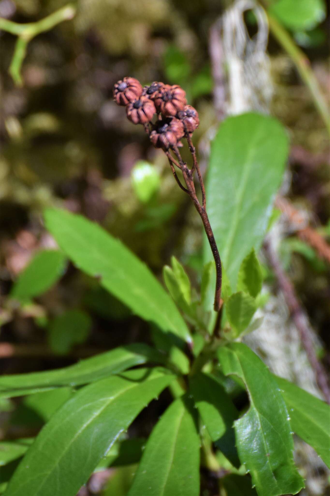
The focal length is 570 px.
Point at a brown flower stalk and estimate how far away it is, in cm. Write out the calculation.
Pixel: (171, 141)
Endpoints: (135, 79), (220, 305)
Apparent size = sqrt((220 - 135)^2 + (305 - 79)^2) = 241 px
True size: about 4.3 cm
Distance = focal length * true size / apparent size = 570 * 4.3 / 241 = 10.2 cm
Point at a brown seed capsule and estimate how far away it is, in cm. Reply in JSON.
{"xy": [166, 133], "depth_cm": 10.0}
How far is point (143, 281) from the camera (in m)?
0.145
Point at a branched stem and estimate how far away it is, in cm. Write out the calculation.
Pixel: (198, 205)
Endpoints: (186, 128), (218, 310)
Apparent size = sqrt((218 - 186)^2 + (310 - 128)^2) = 185 px
True size: about 3.2 cm
Distance = focal length * true size / apparent size = 570 * 3.2 / 185 = 9.9 cm
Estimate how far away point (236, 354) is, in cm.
11.6
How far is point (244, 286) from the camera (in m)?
0.119
